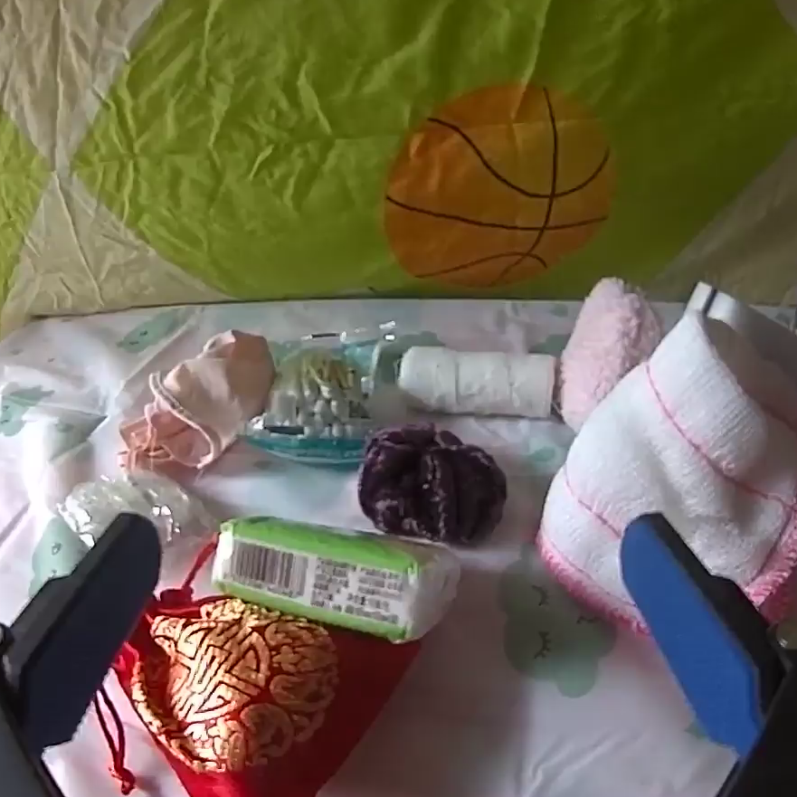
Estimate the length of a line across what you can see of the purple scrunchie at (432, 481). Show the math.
Physical size ≈ 5.9 cm
Edge pixels: (359, 470), (507, 497)
Apparent size = √((507 - 359)² + (497 - 470)²) = 150 px
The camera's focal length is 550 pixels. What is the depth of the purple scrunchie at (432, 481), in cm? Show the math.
Depth = focal length · physical size / apparent size = 550 · 5.9 / 150 = 21.6 cm
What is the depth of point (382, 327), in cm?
37.9
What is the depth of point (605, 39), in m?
0.258
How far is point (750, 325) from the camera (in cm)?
18.7
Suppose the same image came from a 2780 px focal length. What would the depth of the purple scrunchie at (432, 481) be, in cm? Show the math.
Depth = focal length · physical size / apparent size = 2780 · 5.9 / 150 = 109.3 cm
